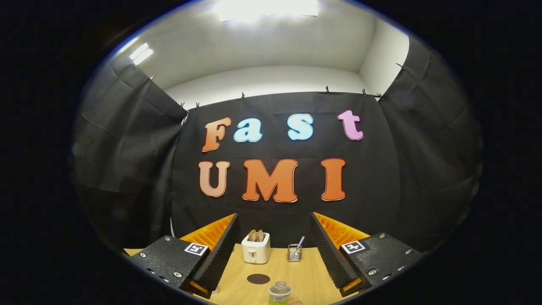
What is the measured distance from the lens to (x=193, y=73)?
1.86m

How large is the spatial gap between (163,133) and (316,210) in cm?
146.5

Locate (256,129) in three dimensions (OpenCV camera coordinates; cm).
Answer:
(-12.8, -23.9, 99.1)

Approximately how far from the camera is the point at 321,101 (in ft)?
3.25

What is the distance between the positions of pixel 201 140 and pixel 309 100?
995 millimetres

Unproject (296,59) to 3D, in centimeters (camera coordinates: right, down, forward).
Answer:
(36.7, -184.8, 171.0)

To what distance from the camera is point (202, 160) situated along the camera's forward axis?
1.00 m

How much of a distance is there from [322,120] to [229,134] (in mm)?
707

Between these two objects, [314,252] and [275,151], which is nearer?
[314,252]

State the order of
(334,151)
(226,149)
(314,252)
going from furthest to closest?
1. (226,149)
2. (334,151)
3. (314,252)

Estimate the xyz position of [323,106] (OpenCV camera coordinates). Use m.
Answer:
(0.386, -0.464, 0.969)

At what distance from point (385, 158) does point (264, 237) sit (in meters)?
0.94

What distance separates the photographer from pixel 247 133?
99.7cm

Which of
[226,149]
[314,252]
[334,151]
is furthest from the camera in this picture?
[226,149]

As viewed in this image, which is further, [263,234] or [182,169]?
[182,169]

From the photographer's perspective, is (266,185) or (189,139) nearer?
(266,185)

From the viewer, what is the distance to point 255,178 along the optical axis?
84.0 centimetres

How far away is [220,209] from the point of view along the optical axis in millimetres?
837

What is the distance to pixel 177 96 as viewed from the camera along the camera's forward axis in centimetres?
193.7

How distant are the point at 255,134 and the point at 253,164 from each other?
0.26 metres

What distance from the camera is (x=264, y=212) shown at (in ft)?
2.52

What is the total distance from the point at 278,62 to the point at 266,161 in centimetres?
206.8

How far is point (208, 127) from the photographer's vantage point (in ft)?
3.71
